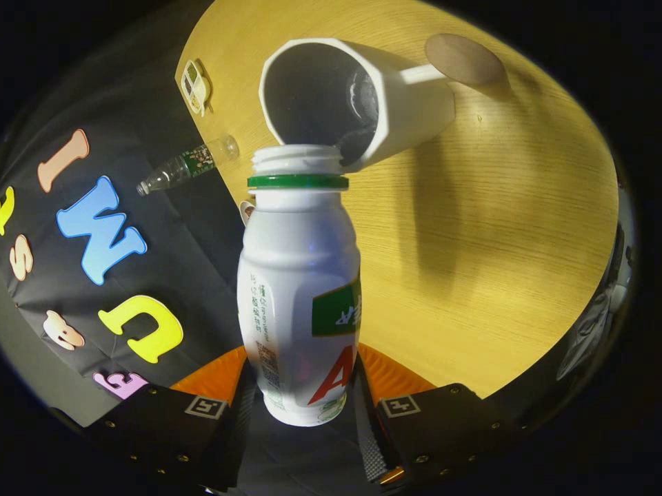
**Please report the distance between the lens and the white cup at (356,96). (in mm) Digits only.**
141

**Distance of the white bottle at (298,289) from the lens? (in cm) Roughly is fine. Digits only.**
7

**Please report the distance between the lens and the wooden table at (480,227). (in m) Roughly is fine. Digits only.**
0.16

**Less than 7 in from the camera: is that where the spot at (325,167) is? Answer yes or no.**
yes

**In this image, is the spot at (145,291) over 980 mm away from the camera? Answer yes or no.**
no

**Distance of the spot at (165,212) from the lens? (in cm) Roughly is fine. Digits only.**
60

